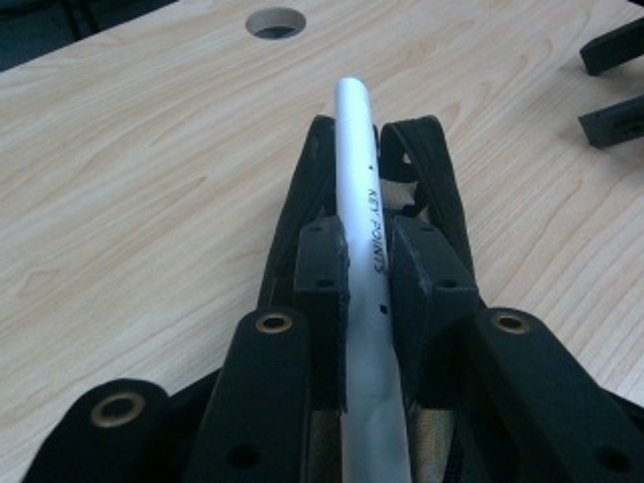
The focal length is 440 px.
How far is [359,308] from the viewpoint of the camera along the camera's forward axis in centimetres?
10.1

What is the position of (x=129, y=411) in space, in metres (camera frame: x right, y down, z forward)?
(-0.027, 0.024, 0.061)

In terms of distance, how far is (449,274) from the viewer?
81 mm

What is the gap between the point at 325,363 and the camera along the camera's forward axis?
0.271 feet

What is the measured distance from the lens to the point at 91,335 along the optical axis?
20.6 cm

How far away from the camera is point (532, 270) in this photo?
22.5 cm

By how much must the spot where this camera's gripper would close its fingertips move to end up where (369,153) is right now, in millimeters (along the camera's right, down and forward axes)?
(6, -39, 42)

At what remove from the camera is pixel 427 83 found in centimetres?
31.3

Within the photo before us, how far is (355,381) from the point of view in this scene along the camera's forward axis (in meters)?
0.093

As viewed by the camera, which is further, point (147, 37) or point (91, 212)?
point (147, 37)

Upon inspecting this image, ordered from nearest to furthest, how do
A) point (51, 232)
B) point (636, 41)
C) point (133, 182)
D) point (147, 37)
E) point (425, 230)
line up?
point (425, 230) < point (51, 232) < point (133, 182) < point (636, 41) < point (147, 37)

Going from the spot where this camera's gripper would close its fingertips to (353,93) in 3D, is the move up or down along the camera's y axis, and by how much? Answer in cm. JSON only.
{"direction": "up", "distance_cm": 6.8}

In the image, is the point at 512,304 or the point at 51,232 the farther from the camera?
the point at 51,232

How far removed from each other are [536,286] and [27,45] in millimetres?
1684

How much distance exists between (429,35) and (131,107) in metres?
0.234

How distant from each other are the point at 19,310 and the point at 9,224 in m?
0.059

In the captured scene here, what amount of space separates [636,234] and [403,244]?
0.691 ft

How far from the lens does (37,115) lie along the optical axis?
0.969ft

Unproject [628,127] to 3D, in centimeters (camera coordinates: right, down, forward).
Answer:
(18.0, -6.7, 25.3)

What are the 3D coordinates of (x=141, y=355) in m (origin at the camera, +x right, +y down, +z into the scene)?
(-0.082, 0.052, 0.200)

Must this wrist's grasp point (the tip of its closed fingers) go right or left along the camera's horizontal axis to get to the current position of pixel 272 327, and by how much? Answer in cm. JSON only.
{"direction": "left", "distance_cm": 1.9}

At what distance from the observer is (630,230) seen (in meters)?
0.239

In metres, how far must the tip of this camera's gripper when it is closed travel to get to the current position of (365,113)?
0.082

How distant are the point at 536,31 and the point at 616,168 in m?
0.153

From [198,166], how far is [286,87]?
0.092 m

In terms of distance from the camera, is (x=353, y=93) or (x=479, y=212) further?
(x=479, y=212)

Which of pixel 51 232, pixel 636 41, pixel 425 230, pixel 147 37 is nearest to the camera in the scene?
pixel 425 230
